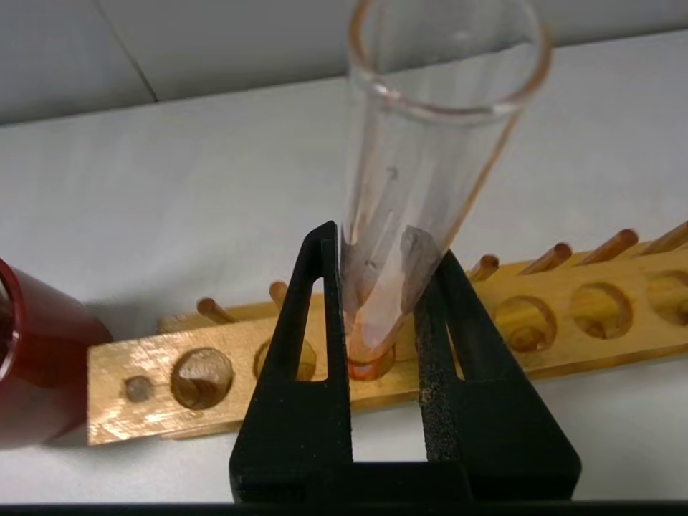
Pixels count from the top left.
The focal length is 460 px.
How big is the depth gap between the spot at pixel x=122, y=331 and the wooden rack seen at x=598, y=337? Use inches. Answer in JSON.
Answer: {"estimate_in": 3.5}
How big is the depth gap between the spot at pixel x=40, y=59 and the dark red cup seen at x=46, y=373? Use inches. Answer in JSON.
Answer: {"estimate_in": 3.6}
How big is the depth gap between the spot at pixel x=251, y=245 and the spot at pixel x=159, y=464? Use inches. Answer in JSON.
Answer: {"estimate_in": 1.7}
how far is the wooden rack seen at x=598, y=337 from the dark red cup seen at x=46, y=373 in real life
Use inches. Answer in JSON.
Answer: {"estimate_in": 8.6}
What is the depth value of the spot at pixel x=334, y=115? Use inches. Answer in JSON.
Answer: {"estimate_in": 12.2}
What is the depth value of the spot at pixel x=169, y=121? Use inches. Answer in JSON.
Answer: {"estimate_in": 12.4}
